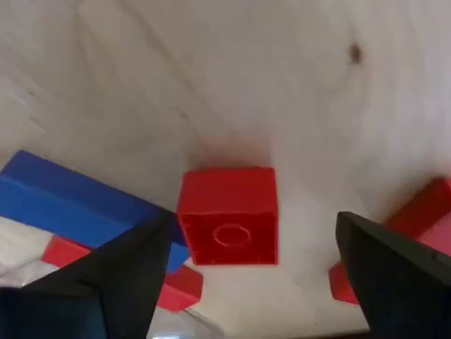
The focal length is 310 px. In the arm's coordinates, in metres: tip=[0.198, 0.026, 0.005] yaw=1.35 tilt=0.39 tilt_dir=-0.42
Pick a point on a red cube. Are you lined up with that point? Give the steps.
Red cube: at (228, 216)
Going straight down, the gripper lands at: (255, 223)
Error right in the picture ≈ -0.008 m
Error up in the picture ≈ 0.015 m
Picture right, in the arm's axes = (cos(yaw), sin(yaw)) = (cos(1.35), sin(1.35)) = (0.219, 0.976)
Picture up, in the arm's axes = (-sin(yaw), cos(yaw)) = (-0.976, 0.219)
Move = error right × picture right + error up × picture up = -0.008 × (0.219, 0.976) + 0.015 × (-0.976, 0.219) = (-0.016, -0.005) m
Target = tip + move = (0.198, 0.026) + (-0.016, -0.005) = (0.182, 0.021) m
Distance to move = √((-0.016)² + (-0.005)²) = 0.017 m
Lined up (within 0.02 m)? 0.017 < 0.02, so yes
